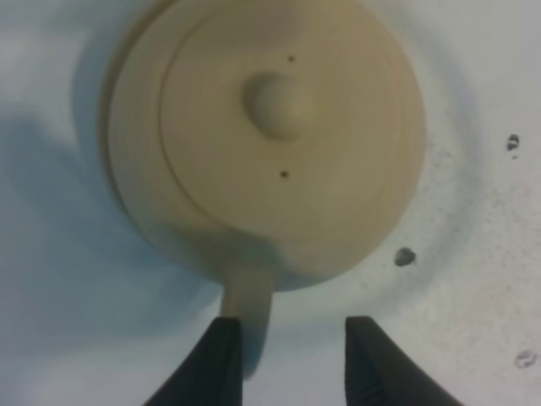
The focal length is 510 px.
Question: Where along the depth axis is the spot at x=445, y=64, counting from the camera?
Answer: 0.20m.

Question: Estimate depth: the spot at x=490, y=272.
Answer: 0.21m.

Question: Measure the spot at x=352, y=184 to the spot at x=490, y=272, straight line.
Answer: 0.07m.

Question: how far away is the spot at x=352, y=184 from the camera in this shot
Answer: 0.18m.

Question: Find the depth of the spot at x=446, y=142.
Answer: 0.20m.

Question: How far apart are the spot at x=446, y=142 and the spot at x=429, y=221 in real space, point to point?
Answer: 0.03m.

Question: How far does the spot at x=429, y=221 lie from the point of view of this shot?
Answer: 0.20m.

